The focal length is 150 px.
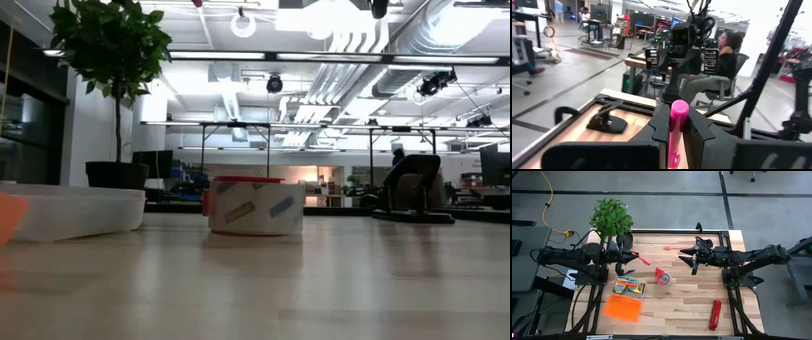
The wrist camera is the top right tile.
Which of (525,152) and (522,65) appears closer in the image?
(525,152)

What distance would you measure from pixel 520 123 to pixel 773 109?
4.302 meters

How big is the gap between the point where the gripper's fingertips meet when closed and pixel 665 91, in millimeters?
602

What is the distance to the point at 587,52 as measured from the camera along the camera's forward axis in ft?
16.236

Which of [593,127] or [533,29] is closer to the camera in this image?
[593,127]

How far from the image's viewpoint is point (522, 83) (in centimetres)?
256.1

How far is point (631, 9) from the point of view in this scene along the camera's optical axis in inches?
200.00

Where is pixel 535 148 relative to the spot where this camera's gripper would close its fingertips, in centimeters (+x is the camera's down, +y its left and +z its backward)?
(17.4, 40.1, -35.3)

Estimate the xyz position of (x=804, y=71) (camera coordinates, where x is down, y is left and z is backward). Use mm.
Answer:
(-62, -616, -655)

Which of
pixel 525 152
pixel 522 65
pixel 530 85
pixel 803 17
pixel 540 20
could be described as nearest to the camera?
pixel 525 152

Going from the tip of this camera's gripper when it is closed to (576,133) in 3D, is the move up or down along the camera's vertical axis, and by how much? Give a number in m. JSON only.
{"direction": "down", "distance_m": 0.158}

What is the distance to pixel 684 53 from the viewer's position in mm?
374

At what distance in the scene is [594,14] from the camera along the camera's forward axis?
5167mm

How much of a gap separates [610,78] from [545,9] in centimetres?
238.0

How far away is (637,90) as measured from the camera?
233.1cm

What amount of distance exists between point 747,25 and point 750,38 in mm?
392

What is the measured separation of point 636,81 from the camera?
2129 millimetres

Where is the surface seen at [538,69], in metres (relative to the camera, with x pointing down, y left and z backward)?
(-0.336, 2.526, -3.056)

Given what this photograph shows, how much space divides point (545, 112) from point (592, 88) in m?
0.913

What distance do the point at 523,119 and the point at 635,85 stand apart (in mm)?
1395

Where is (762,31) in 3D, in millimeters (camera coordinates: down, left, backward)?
(-1592, -2897, -4392)

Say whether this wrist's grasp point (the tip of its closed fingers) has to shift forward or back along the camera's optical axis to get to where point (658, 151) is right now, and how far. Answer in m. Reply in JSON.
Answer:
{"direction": "back", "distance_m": 0.070}

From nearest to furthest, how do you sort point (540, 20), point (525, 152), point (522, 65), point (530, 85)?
point (525, 152)
point (530, 85)
point (522, 65)
point (540, 20)

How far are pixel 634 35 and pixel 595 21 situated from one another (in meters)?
1.424

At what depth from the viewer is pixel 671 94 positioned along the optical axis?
70.2cm

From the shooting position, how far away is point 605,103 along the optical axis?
0.764m

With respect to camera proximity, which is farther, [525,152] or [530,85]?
[530,85]
